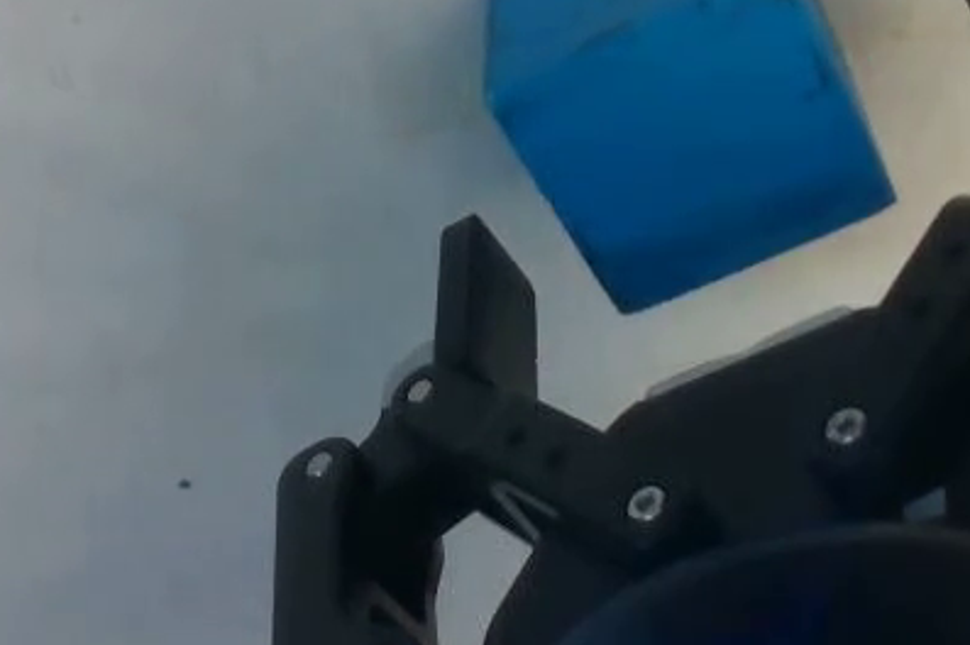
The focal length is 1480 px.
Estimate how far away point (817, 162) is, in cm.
23.1
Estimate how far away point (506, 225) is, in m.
0.300
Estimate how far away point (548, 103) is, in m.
0.227
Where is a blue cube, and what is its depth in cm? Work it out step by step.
Location: (665, 79)
Endpoints: (518, 154), (823, 17)
Span in the image = sqrt((823 - 518)^2 + (154 - 17)^2) = 334 px
Physical span ≈ 5.0 cm
Distance from the camera = focal length * physical span / span in the image = 1480 * 5.0 / 334 = 22.2 cm
